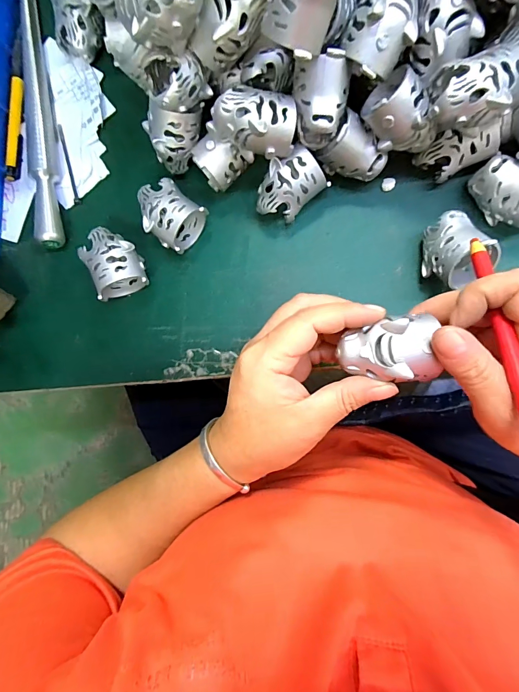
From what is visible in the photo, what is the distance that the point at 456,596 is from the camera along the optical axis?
17.4 centimetres

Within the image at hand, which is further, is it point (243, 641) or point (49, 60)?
point (49, 60)

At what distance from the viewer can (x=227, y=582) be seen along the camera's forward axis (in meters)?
0.18

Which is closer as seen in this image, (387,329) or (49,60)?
(387,329)

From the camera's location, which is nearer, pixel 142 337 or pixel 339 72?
pixel 339 72

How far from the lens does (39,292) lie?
323 millimetres

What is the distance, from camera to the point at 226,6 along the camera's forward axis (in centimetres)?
21.4

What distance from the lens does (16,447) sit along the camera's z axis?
1089 mm

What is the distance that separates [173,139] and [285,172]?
0.09 metres

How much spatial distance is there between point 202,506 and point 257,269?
0.18m

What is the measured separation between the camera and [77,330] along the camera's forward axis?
317 millimetres

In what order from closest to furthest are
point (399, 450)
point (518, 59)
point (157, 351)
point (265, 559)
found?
point (265, 559)
point (518, 59)
point (157, 351)
point (399, 450)

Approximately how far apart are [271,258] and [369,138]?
0.11 meters

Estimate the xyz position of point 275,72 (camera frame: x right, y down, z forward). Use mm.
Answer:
(11, -191, 250)

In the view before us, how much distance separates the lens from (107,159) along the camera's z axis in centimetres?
32.0

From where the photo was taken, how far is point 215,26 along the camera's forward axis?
0.22 metres

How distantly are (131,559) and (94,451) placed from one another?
93.9 centimetres

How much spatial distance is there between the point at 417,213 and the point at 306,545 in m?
0.26

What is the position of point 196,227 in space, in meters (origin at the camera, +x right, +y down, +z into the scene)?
(-0.053, -0.100, 0.303)

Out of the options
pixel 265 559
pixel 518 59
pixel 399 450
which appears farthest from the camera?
pixel 399 450

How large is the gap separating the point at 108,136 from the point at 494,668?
0.43 m

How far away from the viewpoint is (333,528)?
204 mm

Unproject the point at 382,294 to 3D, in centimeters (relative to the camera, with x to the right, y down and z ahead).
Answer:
(9.9, -4.1, 28.8)
